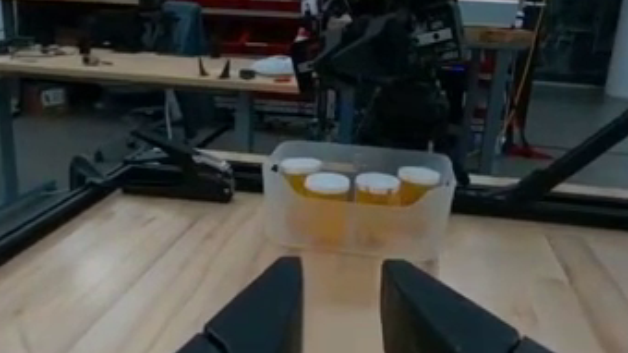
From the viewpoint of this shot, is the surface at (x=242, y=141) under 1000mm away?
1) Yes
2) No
2) No
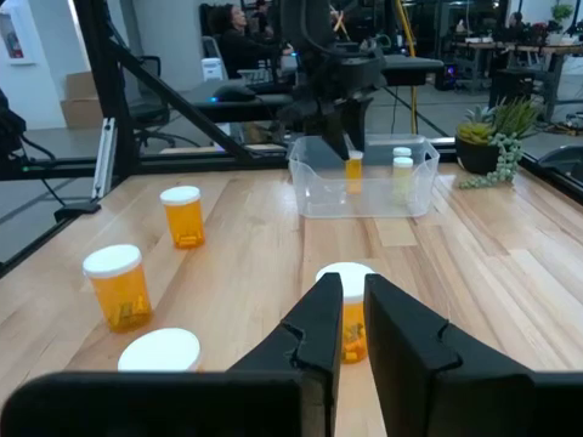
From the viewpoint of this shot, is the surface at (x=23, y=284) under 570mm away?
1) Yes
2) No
1) Yes
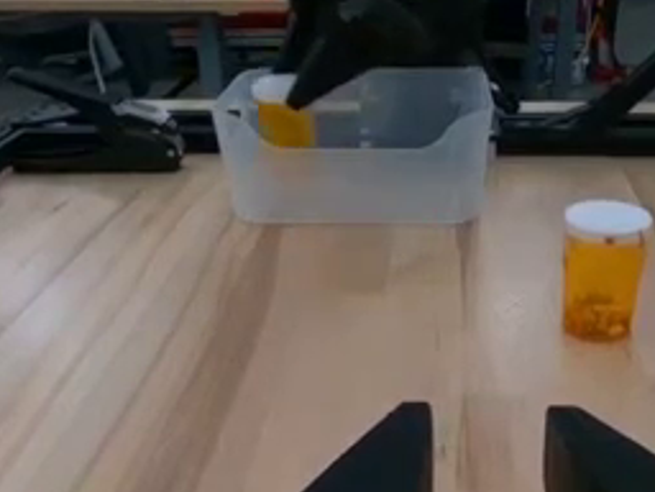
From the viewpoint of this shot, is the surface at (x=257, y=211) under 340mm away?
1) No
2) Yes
1) No
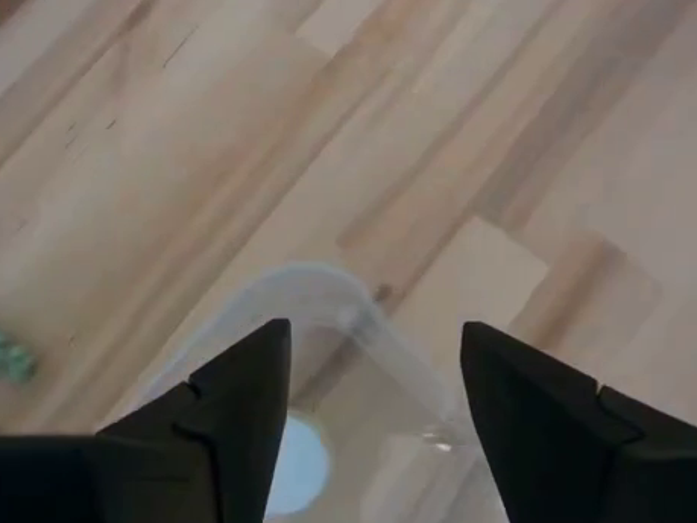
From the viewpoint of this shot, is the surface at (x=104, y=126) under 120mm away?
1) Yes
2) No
2) No
